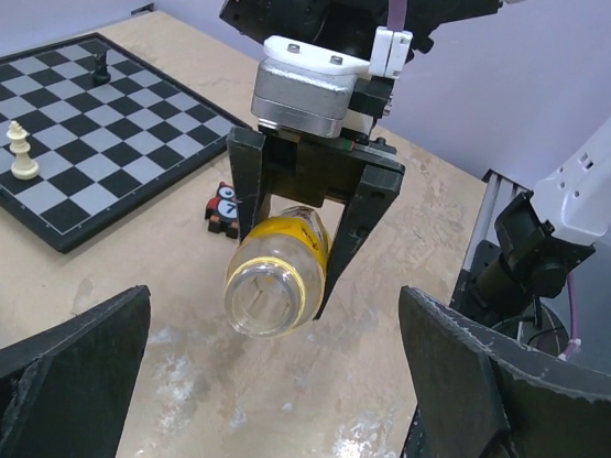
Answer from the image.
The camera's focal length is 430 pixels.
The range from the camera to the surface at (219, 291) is 0.45 metres.
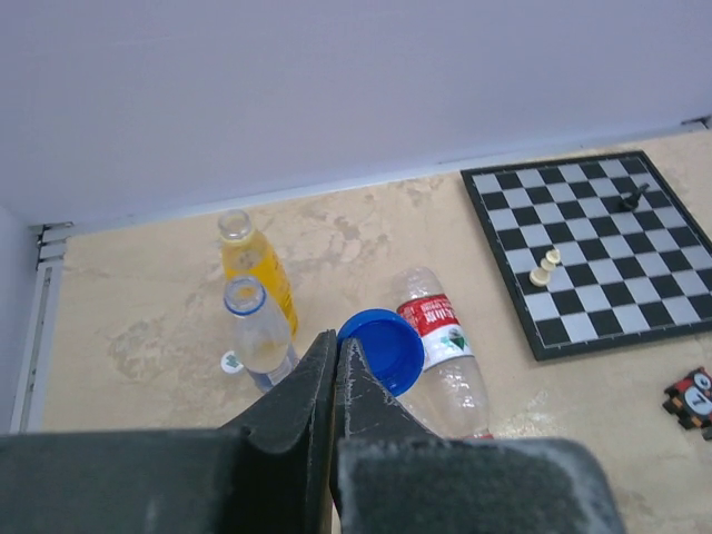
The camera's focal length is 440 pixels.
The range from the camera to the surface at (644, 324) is 0.54 metres.
